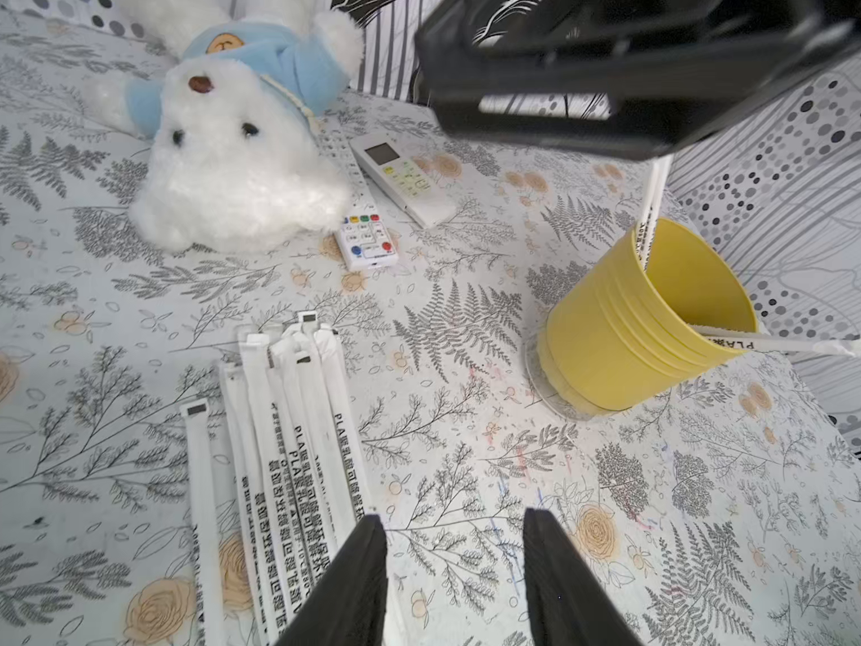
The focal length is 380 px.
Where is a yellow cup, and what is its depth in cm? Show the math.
Pixel: (619, 345)
Opposite edges: (605, 255), (670, 386)
Size in pixels = √((670 - 605)² + (386 - 255)²) = 146 px
True size ≈ 10.7 cm
Depth = focal length × true size / size in pixels = 380 × 10.7 / 146 = 27.8 cm
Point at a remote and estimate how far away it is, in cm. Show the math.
Pixel: (394, 171)
Opposite edges: (358, 136), (443, 221)
Size in pixels = √((443 - 358)² + (221 - 136)²) = 120 px
True size ≈ 13.1 cm
Depth = focal length × true size / size in pixels = 380 × 13.1 / 120 = 41.5 cm
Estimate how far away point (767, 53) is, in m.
0.074
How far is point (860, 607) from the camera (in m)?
0.394
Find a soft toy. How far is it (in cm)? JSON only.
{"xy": [243, 186], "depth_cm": 25.7}
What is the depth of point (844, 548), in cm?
43.1
